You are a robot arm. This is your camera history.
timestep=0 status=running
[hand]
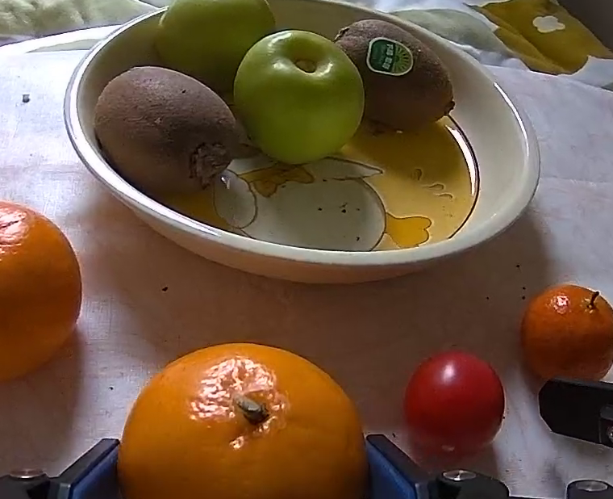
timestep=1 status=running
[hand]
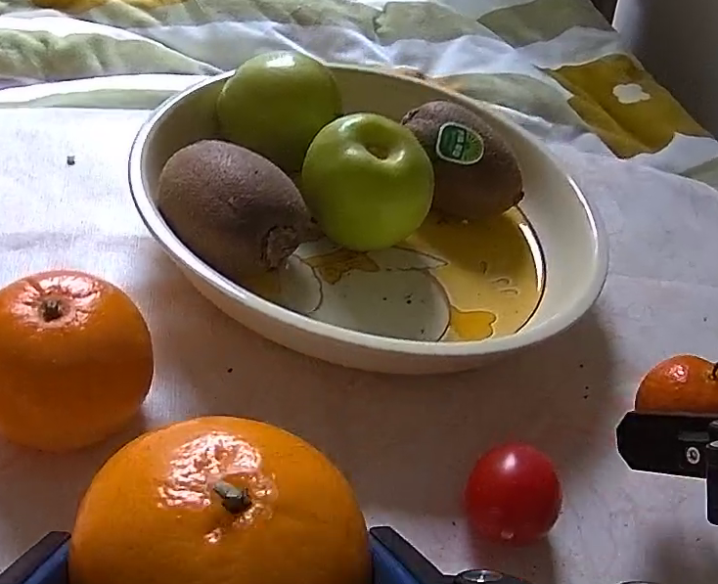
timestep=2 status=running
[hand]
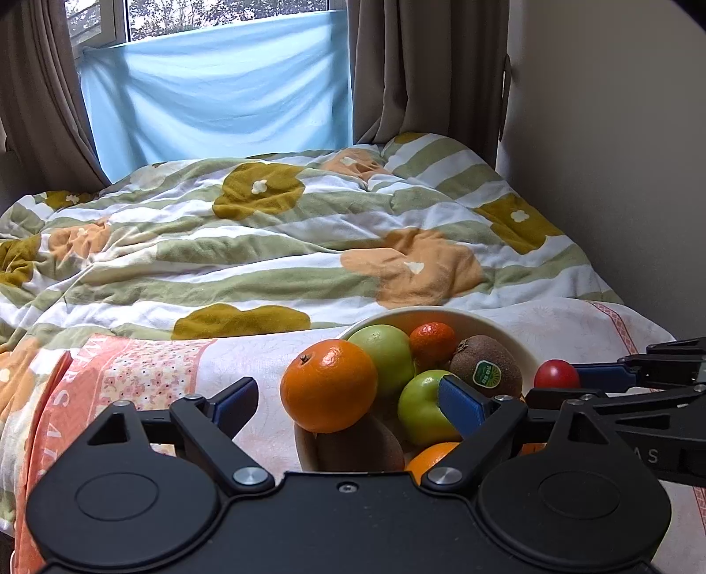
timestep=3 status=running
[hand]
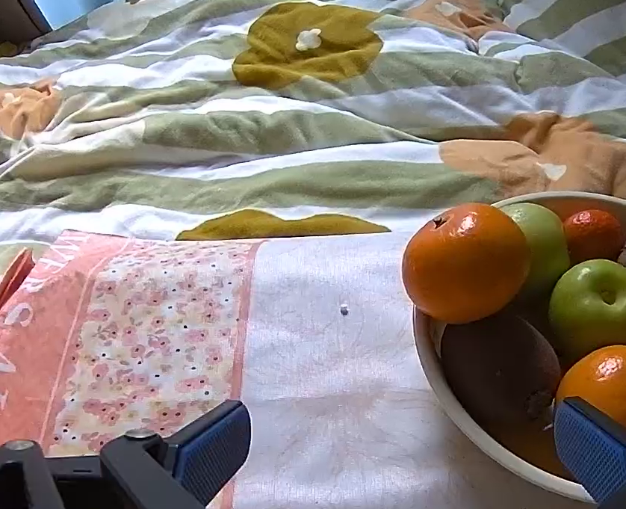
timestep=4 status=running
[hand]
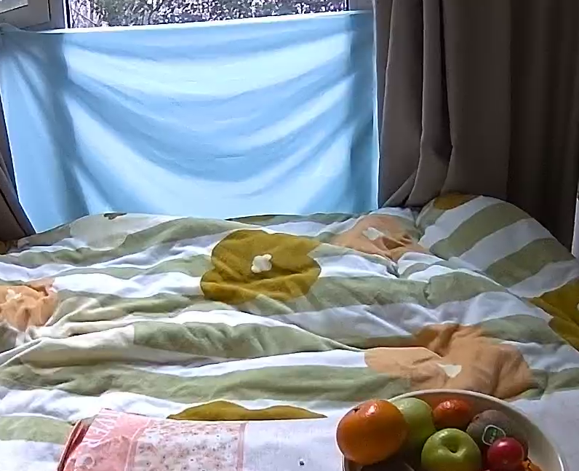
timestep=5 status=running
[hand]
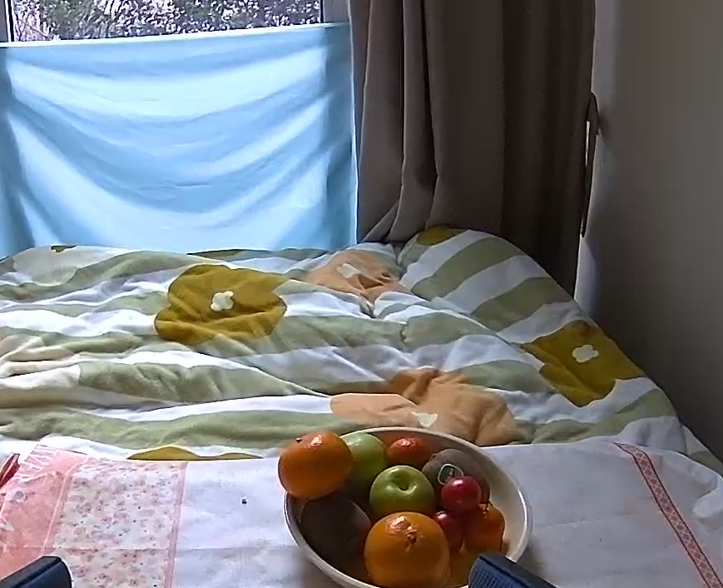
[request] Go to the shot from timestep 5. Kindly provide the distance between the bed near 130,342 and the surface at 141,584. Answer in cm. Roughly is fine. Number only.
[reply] 74
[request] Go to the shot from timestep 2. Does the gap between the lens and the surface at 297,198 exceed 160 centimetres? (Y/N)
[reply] N.
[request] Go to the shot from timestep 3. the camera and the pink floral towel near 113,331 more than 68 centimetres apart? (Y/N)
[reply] N.
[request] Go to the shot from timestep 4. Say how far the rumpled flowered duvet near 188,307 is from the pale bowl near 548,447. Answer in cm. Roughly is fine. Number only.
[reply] 79
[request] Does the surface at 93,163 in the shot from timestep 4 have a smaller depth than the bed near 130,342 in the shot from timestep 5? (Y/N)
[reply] N.
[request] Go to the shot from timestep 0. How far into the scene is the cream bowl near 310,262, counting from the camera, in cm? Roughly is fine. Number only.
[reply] 18
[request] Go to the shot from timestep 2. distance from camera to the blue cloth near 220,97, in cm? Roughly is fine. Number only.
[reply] 107
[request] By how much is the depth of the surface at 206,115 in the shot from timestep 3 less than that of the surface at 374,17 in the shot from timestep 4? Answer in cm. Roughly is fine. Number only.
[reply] 58
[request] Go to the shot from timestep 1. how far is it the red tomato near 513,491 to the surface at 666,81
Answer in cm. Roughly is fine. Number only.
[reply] 127
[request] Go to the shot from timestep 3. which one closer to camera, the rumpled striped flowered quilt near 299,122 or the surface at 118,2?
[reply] rumpled striped flowered quilt near 299,122
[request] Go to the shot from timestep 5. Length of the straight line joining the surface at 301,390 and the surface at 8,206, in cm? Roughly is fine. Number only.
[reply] 115
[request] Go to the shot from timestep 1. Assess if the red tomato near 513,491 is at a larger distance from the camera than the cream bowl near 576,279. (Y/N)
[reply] N.
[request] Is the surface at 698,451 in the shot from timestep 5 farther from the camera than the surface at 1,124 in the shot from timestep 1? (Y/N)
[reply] Y.
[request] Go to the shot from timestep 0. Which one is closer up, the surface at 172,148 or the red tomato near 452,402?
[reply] red tomato near 452,402
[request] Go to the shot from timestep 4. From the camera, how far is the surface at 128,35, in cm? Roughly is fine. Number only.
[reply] 152
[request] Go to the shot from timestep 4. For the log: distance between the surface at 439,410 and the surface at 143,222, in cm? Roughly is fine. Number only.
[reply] 106
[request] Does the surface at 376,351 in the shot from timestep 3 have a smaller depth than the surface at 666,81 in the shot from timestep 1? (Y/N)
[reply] Y.
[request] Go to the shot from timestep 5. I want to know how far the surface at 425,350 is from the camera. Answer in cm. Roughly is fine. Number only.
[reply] 108
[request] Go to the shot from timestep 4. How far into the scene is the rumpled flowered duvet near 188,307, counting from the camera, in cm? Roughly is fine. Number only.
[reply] 108
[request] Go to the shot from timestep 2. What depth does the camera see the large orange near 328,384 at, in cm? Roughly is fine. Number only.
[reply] 17
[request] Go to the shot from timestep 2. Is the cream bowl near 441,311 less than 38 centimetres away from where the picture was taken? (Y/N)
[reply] Y.
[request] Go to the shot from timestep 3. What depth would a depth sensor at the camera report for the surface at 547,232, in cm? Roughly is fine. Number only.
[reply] 27
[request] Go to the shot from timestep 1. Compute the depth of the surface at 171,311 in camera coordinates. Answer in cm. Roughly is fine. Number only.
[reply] 27
